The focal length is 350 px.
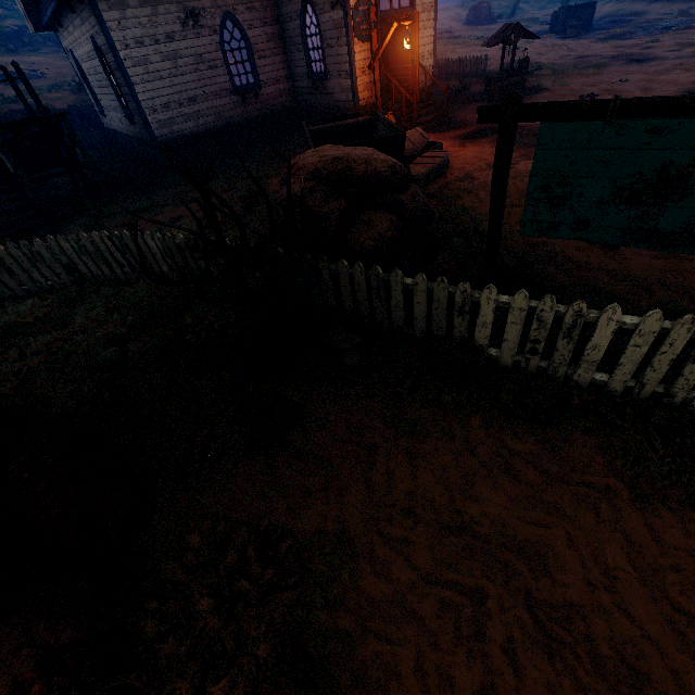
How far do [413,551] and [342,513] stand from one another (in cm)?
64

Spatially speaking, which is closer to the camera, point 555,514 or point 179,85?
point 555,514

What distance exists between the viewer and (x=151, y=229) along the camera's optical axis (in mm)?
8836

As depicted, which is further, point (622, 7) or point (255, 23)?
point (622, 7)

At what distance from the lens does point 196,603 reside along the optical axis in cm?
235

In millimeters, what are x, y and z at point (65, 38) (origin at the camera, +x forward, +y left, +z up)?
(14969, 12139, 13308)

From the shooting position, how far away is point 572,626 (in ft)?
7.43

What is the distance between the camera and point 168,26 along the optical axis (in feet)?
36.5

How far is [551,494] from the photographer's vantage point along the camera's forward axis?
2.86 meters

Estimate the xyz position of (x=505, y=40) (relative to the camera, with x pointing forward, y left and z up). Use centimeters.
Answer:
(1438, -654, 1269)

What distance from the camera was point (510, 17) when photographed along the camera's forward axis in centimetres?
4400

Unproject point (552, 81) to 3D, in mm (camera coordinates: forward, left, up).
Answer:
(15602, -9190, 11921)

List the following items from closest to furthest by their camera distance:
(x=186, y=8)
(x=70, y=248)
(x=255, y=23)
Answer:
1. (x=70, y=248)
2. (x=186, y=8)
3. (x=255, y=23)

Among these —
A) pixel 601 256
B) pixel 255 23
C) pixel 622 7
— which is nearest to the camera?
pixel 601 256

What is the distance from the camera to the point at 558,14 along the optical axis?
30359mm

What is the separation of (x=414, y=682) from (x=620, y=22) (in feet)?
151

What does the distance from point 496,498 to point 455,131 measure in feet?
40.8

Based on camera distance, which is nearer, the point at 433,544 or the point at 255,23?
the point at 433,544

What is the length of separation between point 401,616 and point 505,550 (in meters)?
0.91

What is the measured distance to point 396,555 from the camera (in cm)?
271

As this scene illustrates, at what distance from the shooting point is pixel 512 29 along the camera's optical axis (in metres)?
14.2

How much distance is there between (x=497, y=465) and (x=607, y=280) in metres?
3.38

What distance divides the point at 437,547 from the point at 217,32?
1629cm
